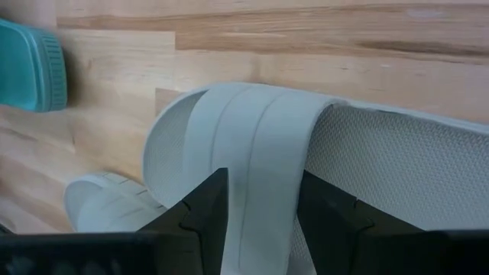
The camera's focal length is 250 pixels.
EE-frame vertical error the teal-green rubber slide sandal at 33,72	up 0.03 m
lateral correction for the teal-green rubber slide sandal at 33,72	left
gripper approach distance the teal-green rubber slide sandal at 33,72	0.13 m
